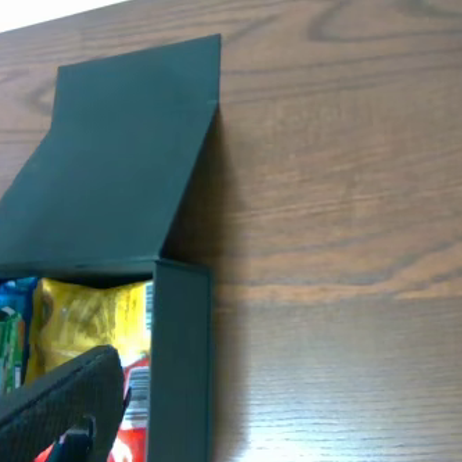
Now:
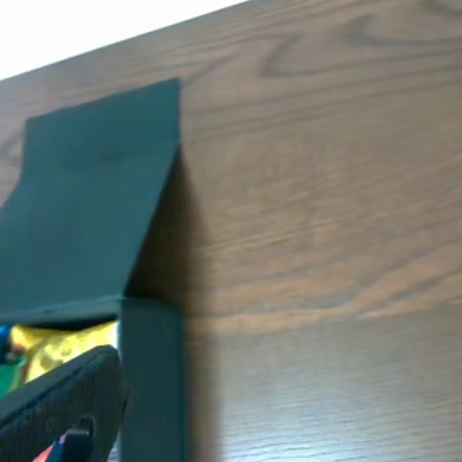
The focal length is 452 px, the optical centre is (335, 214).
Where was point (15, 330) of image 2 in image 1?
[44, 283]
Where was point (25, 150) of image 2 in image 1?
[56, 99]
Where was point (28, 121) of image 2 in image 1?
[60, 69]
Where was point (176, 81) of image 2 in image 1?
[218, 38]
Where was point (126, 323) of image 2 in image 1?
[159, 285]
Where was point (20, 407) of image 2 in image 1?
on the gripper
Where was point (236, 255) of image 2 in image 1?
[272, 224]
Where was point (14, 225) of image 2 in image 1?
[45, 175]
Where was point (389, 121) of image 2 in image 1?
[441, 96]
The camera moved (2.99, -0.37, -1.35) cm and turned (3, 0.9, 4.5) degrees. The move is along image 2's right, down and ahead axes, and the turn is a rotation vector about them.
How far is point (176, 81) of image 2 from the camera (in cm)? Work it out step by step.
In image 1: (218, 38)
Lens distortion: small
Without the rotation = (218, 38) rotated by (-3, -0.9, -4.5) degrees = (200, 74)
Parallax in x = 200 - 176 = 24 px
Pixels from centre = 200 - 335 = -135 px
Depth = (focal length × move right - pixels from centre × move ahead) / parallax = (452 × 2.99 - (-135) × (-1.35)) / 24 = (1351.48 - 182.25) / 24 = 1169.23 / 24 = 48.7 cm
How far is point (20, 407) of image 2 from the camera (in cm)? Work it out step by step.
In image 1: it moves with the camera, so can't triangulate
Depth by eye ≈ 6.7 cm
